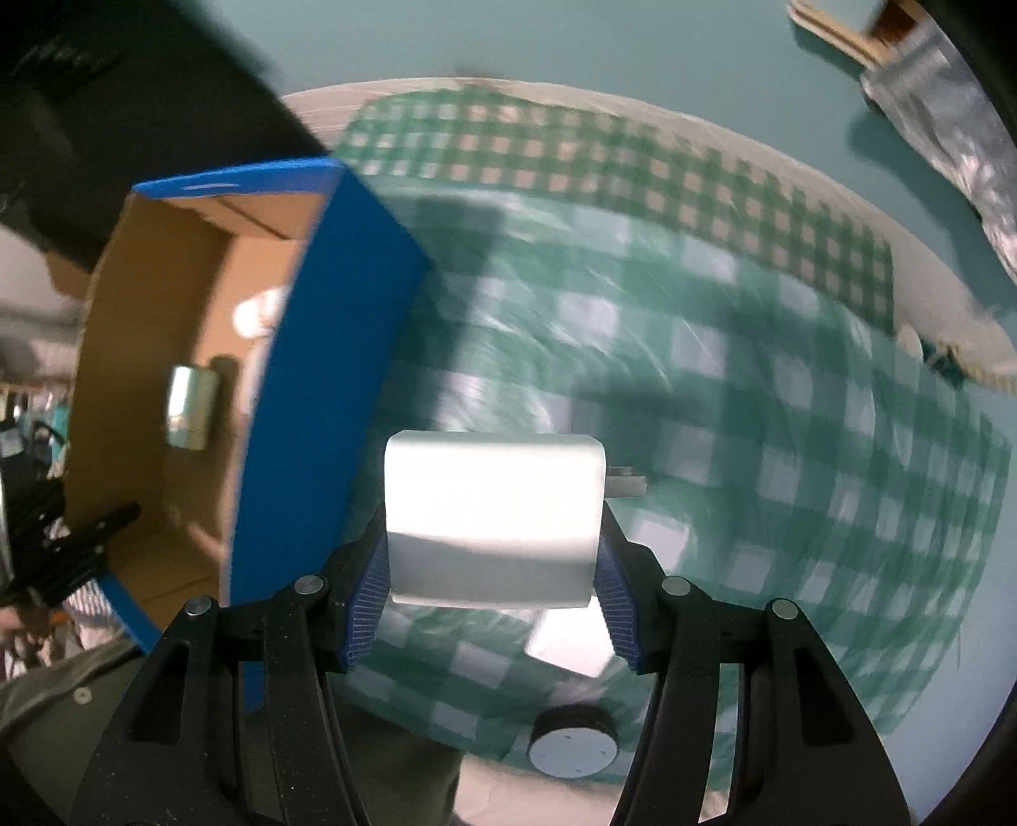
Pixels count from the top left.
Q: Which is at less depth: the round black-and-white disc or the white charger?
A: The white charger.
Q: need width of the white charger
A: About 5.8 cm.
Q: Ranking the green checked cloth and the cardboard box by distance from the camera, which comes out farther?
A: The green checked cloth.
